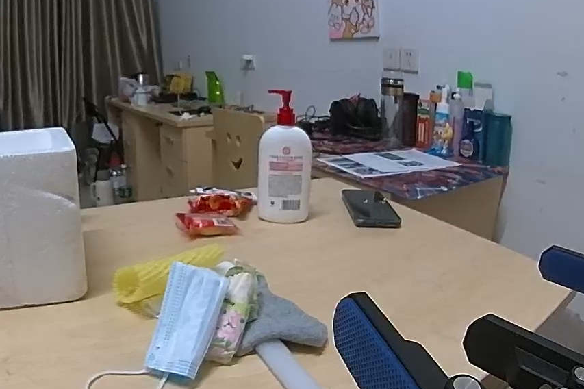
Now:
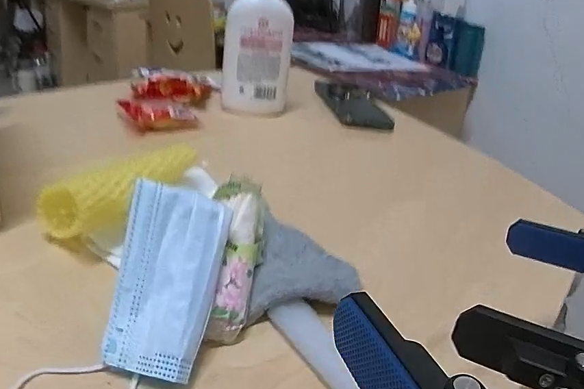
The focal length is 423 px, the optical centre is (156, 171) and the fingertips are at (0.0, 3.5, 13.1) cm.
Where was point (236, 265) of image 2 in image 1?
[232, 314]
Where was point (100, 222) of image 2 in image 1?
[154, 293]
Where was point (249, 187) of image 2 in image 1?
[248, 269]
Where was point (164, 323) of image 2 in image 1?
[182, 343]
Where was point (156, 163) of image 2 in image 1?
[192, 256]
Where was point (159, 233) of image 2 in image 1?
[183, 293]
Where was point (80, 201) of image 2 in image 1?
[140, 276]
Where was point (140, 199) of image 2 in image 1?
[174, 273]
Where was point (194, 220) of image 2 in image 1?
[204, 285]
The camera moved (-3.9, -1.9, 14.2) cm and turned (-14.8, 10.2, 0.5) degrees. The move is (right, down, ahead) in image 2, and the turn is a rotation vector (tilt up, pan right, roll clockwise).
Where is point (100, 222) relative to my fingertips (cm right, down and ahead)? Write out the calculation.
Same point in image 1: (154, 293)
Lens distortion: too large to triangulate
Estimated depth ≈ 25.3 cm
Right of the camera = (x - centre x) × depth / focal length = (100 - 156) × 25.3 / 423 = -3.3 cm
Down from the camera = (y - centre y) × depth / focal length = (222 - 171) × 25.3 / 423 = 3.1 cm
From the fingertips = (right, down, depth) - fingertips = (-3.3, 3.1, 25.3) - (0.0, 3.5, 13.1) = (-3.3, -0.4, 12.2) cm
Between the fingers? no
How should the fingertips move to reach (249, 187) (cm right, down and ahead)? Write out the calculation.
Same point in image 1: (248, 269)
Lens distortion: small
Without the rotation = (248, 269) rotated by (14.8, -10.2, -0.5) degrees = (170, 156)
Disparity in x = 170 - 249 = -79 px
Pixels from centre = 170 - 156 = 14 px
Depth = (focal length × move right - pixels from centre × move ahead) / disparity = (423 × (-3.9) - 14 × 14.2) / (-79) = (-1649.7 - 198.8) / (-79) = -1848.5 / (-79) = 23.4 cm
Right of the camera ≈ 5.3 cm
Down from the camera ≈ 0.9 cm
From the fingertips = (right, down, depth) - fingertips = (5.3, 0.9, 23.4) - (0.0, 3.5, 13.1) = (5.3, -2.6, 10.3) cm
Between the fingers? no
